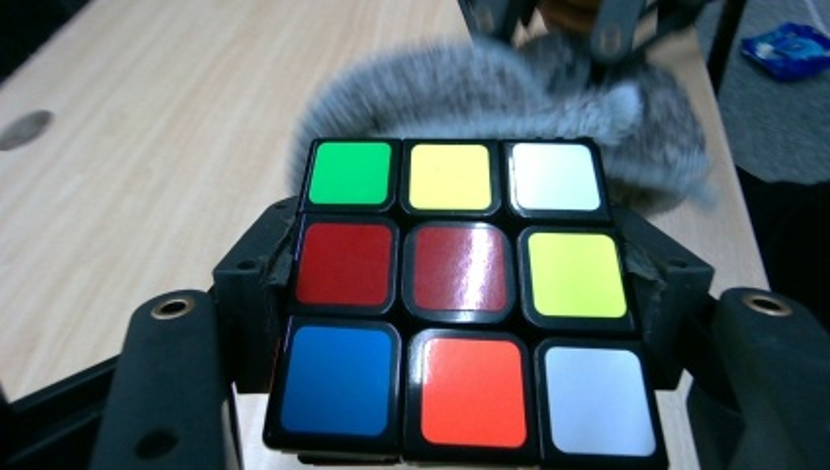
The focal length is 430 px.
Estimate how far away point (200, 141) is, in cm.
30.3
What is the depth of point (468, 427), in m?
0.061
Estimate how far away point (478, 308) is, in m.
0.073
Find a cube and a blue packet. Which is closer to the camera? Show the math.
Cube: pixel (461, 294), depth ≈ 7.5 cm
Blue packet: pixel (787, 49), depth ≈ 108.4 cm
Comparison: 7.5 < 108.4
Answer: cube
